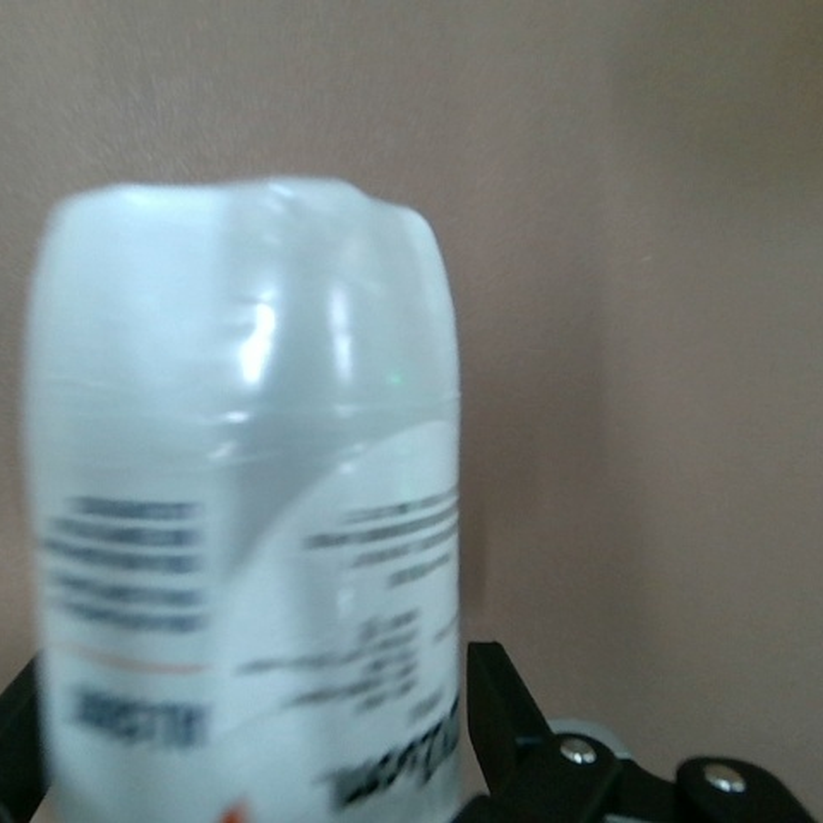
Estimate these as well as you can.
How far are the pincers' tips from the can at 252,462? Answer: 6.9 cm
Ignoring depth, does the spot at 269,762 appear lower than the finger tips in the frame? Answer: yes
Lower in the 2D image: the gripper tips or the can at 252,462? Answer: the gripper tips
